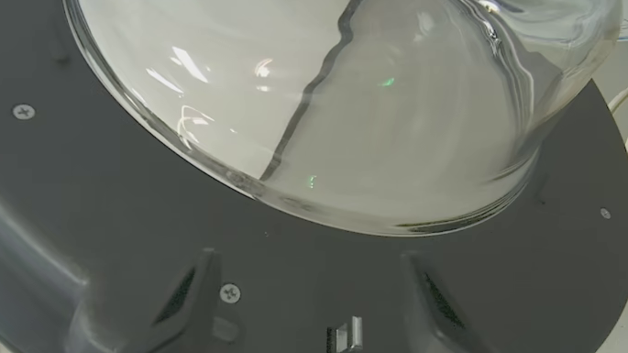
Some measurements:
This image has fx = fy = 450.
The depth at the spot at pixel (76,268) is 0.12 metres.
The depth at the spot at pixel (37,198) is 0.13 metres.
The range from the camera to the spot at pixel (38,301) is 0.12 metres.
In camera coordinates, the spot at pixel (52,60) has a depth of 0.16 metres.
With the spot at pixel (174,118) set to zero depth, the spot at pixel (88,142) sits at -0.02 metres.
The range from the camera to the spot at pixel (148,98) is 0.17 metres.
